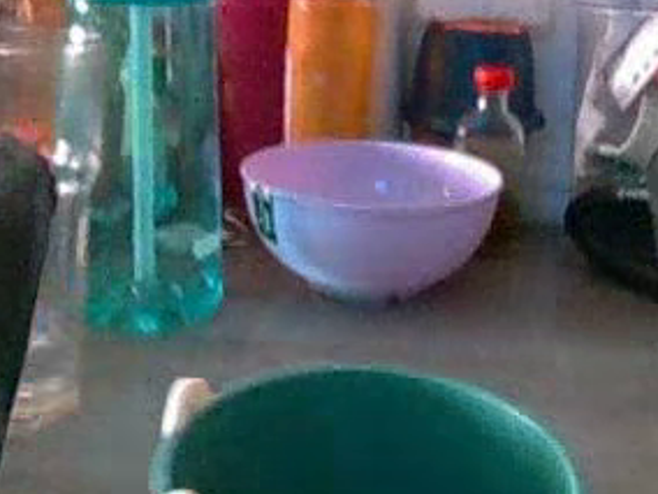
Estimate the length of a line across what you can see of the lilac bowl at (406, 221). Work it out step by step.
Physical size: about 12.2 cm
Edges: (256, 221), (490, 221)
Size in pixels = 490 - 256 = 234 px
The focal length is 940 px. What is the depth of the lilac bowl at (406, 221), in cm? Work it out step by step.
Distance = focal length * physical size / size in pixels = 940 * 12.2 / 234 = 49.0 cm
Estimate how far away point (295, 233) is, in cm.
47.3
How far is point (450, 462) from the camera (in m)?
0.223
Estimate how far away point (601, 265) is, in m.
0.542
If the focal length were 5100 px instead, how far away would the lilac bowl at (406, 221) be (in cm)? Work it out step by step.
Distance = focal length * physical size / size in pixels = 5100 * 12.2 / 234 = 265.9 cm
